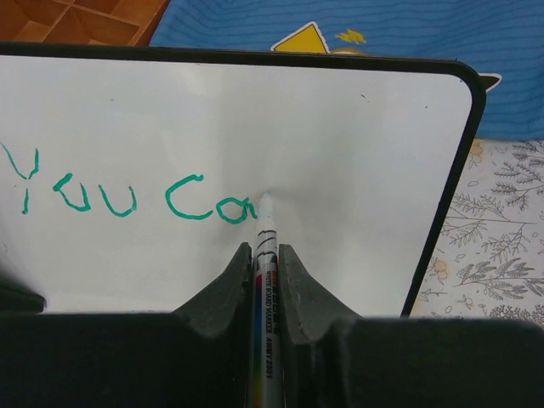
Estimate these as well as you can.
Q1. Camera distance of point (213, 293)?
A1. I'd estimate 92 mm.

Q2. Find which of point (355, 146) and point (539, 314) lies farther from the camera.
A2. Point (539, 314), by depth.

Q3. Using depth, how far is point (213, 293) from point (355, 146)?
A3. Close to 118 mm.

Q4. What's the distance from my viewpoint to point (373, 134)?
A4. Roughly 178 mm.

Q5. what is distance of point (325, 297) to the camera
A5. Point (325, 297) sits about 92 mm away.

